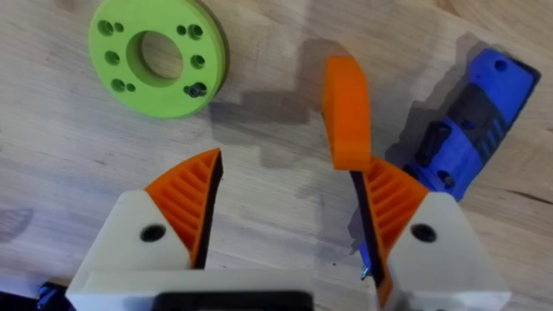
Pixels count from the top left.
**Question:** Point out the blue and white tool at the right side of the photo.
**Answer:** The tool at the right is blue and black, not blue and white.

**Question:** Find which of the surface at <509, 269> and the small black screw located at <197, 89> lies farther from the camera.
**Answer:** That's the surface at <509, 269>.

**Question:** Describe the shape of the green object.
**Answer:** A round ring with holes

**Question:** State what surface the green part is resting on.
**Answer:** The green part is on a light wooden surface.

